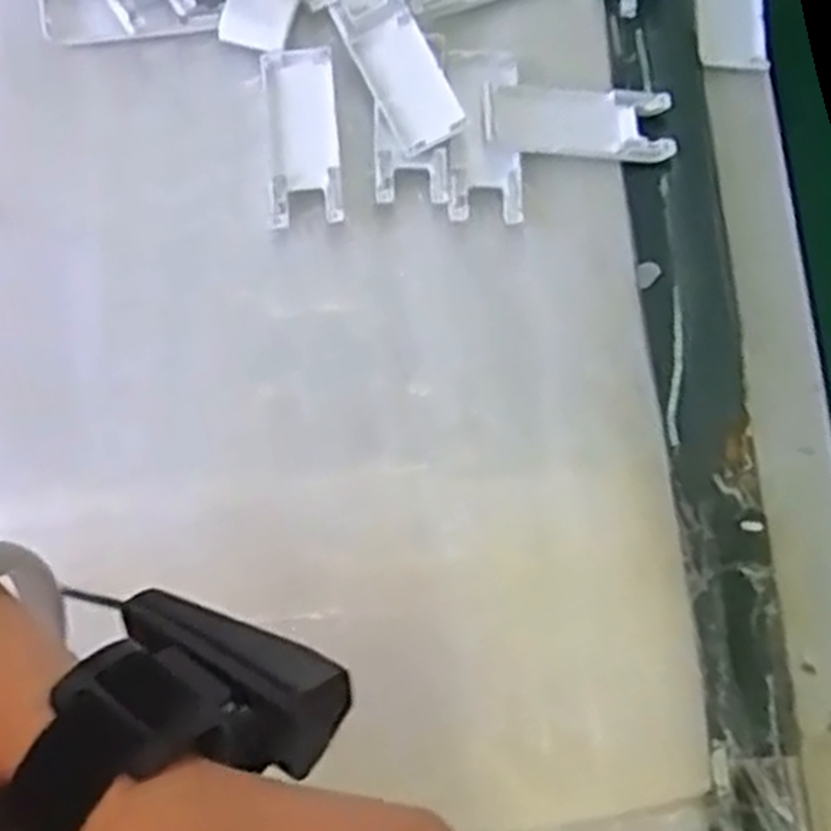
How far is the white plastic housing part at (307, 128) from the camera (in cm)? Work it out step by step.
Edge pixels: (318, 47), (331, 224)
True span: about 9.7 cm
Span in pixels = sqrt((331 - 318)^2 + (224 - 47)^2) = 177 px
Focal length: about 1040 px
Depth = focal length * true span / span in pixels = 1040 * 9.7 / 177 = 57.0 cm
